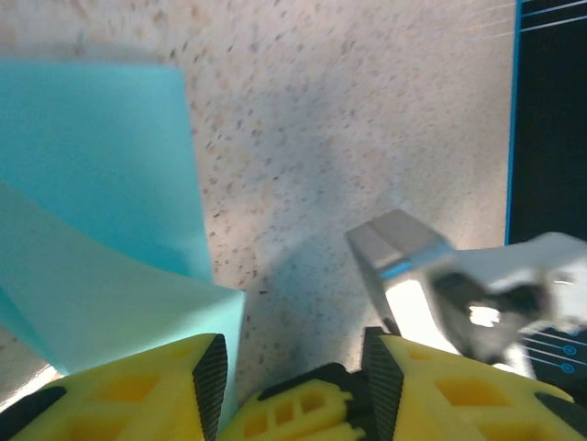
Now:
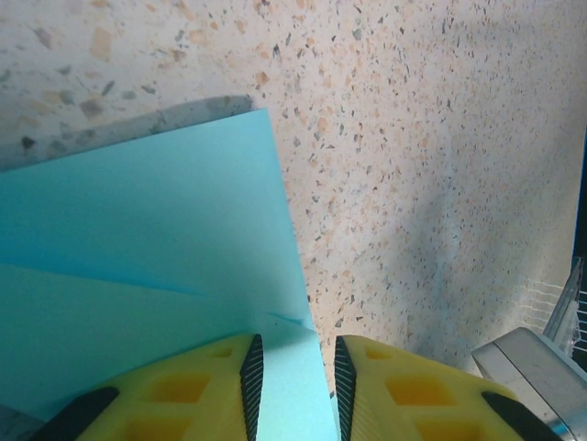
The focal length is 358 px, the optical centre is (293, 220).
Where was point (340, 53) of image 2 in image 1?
[237, 62]
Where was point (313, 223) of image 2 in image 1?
[211, 202]
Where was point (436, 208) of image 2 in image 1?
[343, 202]
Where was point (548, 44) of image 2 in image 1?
[458, 71]
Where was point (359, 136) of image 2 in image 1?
[258, 132]
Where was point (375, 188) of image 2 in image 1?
[276, 178]
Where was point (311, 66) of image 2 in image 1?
[207, 70]
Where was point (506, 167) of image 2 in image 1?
[421, 175]
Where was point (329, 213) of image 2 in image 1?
[228, 195]
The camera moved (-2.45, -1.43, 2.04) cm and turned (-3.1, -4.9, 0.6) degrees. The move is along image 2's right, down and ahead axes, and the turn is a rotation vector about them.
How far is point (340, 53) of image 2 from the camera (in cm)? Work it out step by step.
Same point in image 1: (237, 62)
Lens distortion: small
With the camera's turn undone = (237, 62) rotated by (3.1, 4.9, -0.6) degrees = (265, 40)
Parallax in x = 265 - 340 = -75 px
Pixels from centre = 265 - 293 = -28 px
Depth = (focal length * move right - pixels from centre * move ahead) / parallax = (358 * (-2.45) - (-28) * 2.04) / (-75) = (-877.1 - (-57.12)) / (-75) = -819.98 / (-75) = 10.9 cm
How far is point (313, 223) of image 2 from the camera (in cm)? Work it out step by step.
Same point in image 1: (211, 202)
Lens distortion: small
With the camera's turn undone = (211, 202) rotated by (3.1, 4.9, -0.6) degrees = (242, 184)
Parallax in x = 242 - 313 = -71 px
Pixels from centre = 242 - 293 = -51 px
Depth = (focal length * move right - pixels from centre * move ahead) / parallax = (358 * (-2.45) - (-51) * 2.04) / (-71) = (-877.1 - (-104.04)) / (-71) = -773.06 / (-71) = 10.9 cm
